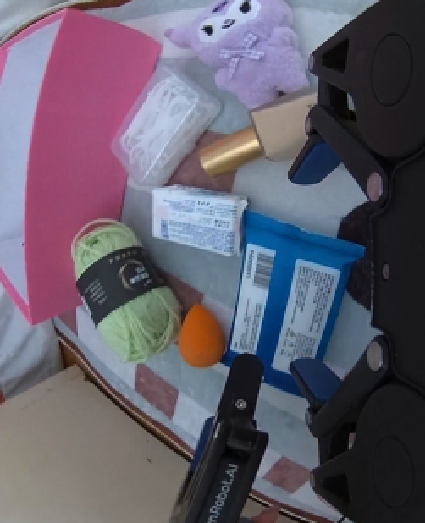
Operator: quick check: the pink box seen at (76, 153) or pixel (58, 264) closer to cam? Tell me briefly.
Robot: The pink box seen at (76, 153).
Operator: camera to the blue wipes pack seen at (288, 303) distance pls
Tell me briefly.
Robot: 19.0 centimetres or so.
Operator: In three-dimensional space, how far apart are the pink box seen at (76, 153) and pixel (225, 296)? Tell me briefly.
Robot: approx 17.7 centimetres
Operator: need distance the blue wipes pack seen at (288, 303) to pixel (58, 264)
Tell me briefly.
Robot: The distance is about 20.7 centimetres.
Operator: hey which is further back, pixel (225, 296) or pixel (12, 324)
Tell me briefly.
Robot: Pixel (12, 324) is more distant.
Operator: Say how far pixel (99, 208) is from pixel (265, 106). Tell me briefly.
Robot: ~18.1 centimetres
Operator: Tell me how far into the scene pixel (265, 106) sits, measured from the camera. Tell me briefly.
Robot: I'd estimate 15.4 centimetres.
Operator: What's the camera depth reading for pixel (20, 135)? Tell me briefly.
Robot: 30.4 centimetres from the camera.
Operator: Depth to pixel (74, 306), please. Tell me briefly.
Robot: Maybe 28.3 centimetres.
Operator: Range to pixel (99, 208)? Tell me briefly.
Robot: It's 25.9 centimetres away.
